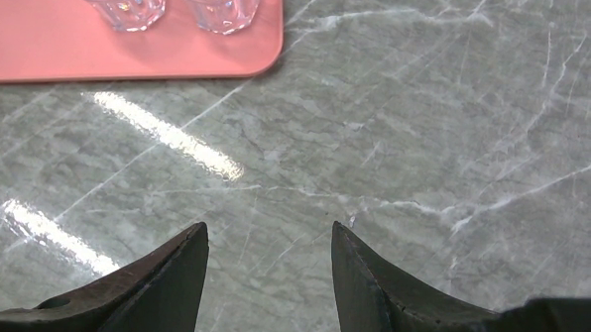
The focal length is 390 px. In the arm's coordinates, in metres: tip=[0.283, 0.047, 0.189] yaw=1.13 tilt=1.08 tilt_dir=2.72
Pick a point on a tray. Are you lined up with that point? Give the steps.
Tray: at (26, 29)
Spot straight below the gripper: (282, 250)
Offset right in the image ≈ -0.244 m
Offset up in the image ≈ 0.205 m
Image right, in the arm's axes = (cos(yaw), sin(yaw)) = (cos(1.13), sin(1.13)) = (0.427, 0.904)
Image up, in the arm's axes = (-sin(yaw), cos(yaw)) = (-0.904, 0.427)
Move = offset right × image right + offset up × image up = -0.244 × (0.427, 0.904) + 0.205 × (-0.904, 0.427) = (-0.290, -0.133) m
Target = tip + move = (0.283, 0.047) + (-0.290, -0.133) = (-0.007, -0.086) m
Distance to move = √((-0.290)² + (-0.133)²) = 0.319 m
Lined up (within 0.02 m)? 0.319 ≥ 0.02, so no
